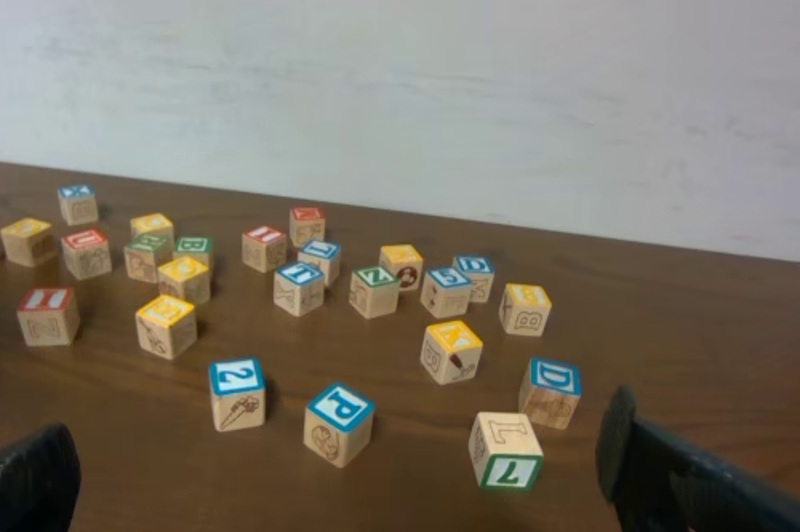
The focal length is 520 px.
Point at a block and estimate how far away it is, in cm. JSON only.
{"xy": [341, 411], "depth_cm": 29.3}
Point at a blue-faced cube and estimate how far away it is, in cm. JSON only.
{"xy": [551, 385], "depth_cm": 32.6}
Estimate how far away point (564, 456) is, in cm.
31.7
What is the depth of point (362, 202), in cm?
62.2
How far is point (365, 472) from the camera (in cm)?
29.7
